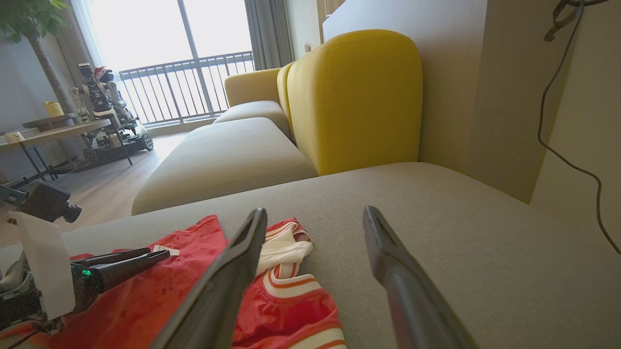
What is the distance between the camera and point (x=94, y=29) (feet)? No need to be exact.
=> 9
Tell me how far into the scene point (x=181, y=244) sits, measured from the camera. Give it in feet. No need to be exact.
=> 1
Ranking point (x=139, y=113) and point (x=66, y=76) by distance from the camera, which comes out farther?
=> point (x=139, y=113)
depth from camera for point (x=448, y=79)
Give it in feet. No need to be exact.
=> 2
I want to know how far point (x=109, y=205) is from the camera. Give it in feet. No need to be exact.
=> 5
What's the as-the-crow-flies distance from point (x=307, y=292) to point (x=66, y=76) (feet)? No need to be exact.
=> 12
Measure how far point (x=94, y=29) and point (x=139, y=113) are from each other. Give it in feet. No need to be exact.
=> 3
